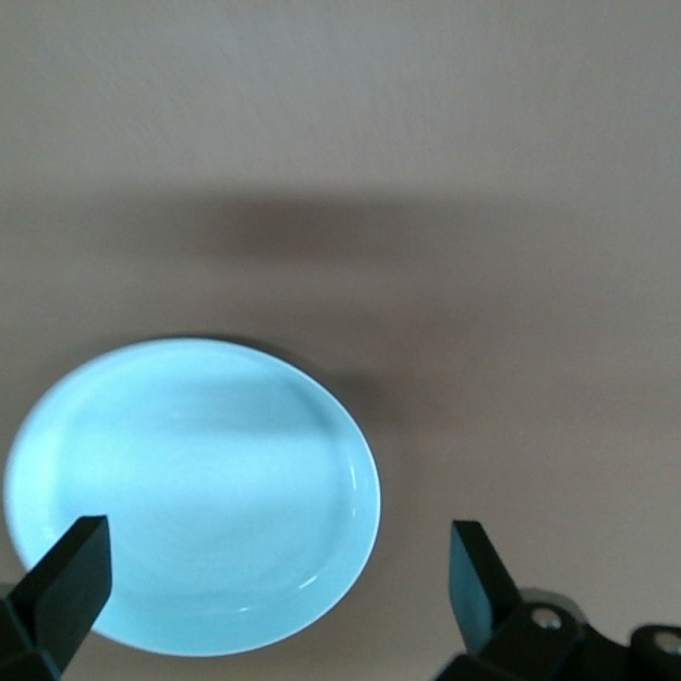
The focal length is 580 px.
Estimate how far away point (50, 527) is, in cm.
30.1
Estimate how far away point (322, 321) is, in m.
0.293
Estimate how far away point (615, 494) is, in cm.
32.9
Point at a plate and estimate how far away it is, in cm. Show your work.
Position in the image: (228, 470)
Opposite edges: (5, 496), (379, 496)
Apparent size = 379 - 5 = 374 px
True size: about 19.0 cm
Distance from the camera = focal length * true size / apparent size = 580 * 19.0 / 374 = 29.5 cm
